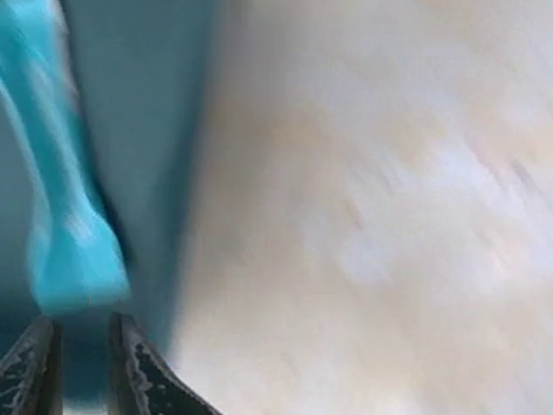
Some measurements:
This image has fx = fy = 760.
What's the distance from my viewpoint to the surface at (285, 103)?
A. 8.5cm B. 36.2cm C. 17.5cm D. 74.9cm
C. 17.5cm
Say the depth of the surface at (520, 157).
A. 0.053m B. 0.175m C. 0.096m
B. 0.175m
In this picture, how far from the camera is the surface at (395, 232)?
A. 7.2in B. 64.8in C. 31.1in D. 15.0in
A. 7.2in
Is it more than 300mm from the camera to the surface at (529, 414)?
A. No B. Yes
A. No
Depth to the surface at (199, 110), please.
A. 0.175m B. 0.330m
A. 0.175m
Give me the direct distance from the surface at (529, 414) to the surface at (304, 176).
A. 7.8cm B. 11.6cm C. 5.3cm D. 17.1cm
A. 7.8cm
